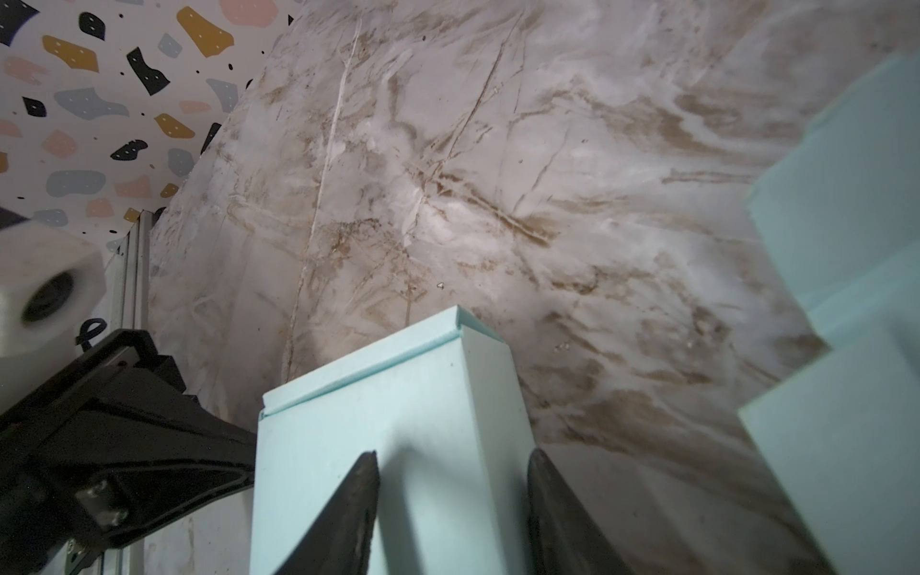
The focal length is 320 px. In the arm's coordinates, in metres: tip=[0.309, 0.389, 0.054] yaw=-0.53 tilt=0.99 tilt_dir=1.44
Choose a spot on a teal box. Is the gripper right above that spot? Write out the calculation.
Teal box: pixel (419, 398)
Going straight down, the gripper lands at: (449, 468)
Gap right in the image ≈ -0.006 m
Gap up in the image ≈ 0.018 m
Image right, in the arm's axes = (cos(yaw), sin(yaw)) = (cos(-0.53), sin(-0.53)) = (0.863, -0.506)
Image up, in the arm's axes = (-sin(yaw), cos(yaw)) = (0.506, 0.863)
Move = gap right × image right + gap up × image up = -0.006 × (0.863, -0.506) + 0.018 × (0.506, 0.863) = (0.004, 0.019) m
New position = tip + move = (0.309, 0.389) + (0.004, 0.019) = (0.313, 0.408) m
Distance to move = √(0.004² + 0.019²) = 0.019 m
Lined up (within 0.02 m)? 0.019 < 0.02, so yes
